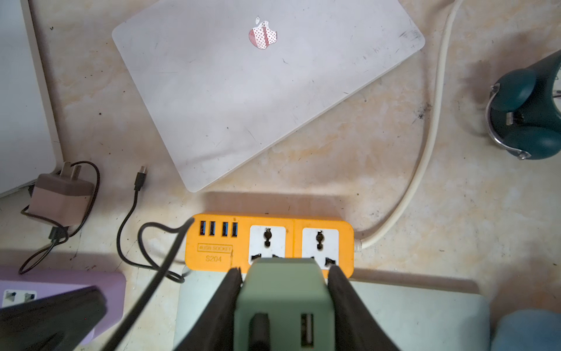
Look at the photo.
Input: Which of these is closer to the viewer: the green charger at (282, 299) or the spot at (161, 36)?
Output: The green charger at (282, 299) is closest.
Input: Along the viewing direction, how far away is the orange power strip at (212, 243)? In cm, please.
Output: 18.8 centimetres from the camera.
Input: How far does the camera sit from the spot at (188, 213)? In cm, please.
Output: Approximately 22.1 centimetres.
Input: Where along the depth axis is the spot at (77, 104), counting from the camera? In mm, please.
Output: The depth is 243 millimetres.
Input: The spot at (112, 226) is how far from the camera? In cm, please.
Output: Depth: 22.3 centimetres.
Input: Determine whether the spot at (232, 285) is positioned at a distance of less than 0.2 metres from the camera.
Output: yes
